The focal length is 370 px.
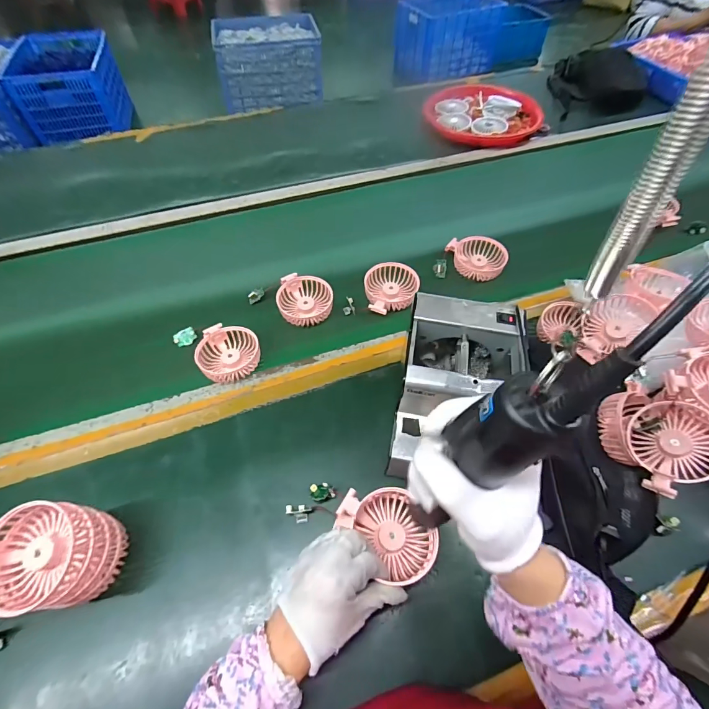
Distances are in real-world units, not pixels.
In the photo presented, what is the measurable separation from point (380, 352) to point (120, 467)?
0.372m

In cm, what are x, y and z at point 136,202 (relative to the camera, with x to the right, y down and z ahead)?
(-46.7, -32.7, 79.7)

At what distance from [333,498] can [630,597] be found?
32.4cm

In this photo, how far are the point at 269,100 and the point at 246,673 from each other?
8.618ft

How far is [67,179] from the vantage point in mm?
853

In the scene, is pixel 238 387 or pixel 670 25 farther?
pixel 670 25

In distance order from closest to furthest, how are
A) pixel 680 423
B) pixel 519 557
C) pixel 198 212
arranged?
pixel 519 557
pixel 680 423
pixel 198 212

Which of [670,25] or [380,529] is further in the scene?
[670,25]

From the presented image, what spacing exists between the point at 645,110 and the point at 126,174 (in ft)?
4.128

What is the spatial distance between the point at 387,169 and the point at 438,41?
1944 millimetres

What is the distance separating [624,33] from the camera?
3.783ft

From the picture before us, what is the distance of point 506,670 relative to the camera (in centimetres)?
36.3

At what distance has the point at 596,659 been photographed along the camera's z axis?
25.0cm

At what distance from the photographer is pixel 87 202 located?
2.625 ft

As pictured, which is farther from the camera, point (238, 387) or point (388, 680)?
point (238, 387)

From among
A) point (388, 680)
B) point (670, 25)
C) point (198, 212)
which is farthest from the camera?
point (670, 25)

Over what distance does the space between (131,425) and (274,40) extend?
229.9 centimetres

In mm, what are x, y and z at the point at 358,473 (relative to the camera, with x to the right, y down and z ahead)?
(5, 148, 463)

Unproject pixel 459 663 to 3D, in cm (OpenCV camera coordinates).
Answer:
(10.5, 30.9, 37.1)

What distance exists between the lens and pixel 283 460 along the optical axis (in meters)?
0.474

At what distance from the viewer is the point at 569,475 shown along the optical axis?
0.403 metres

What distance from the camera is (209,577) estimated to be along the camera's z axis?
40.8cm

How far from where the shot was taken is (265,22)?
2.147m
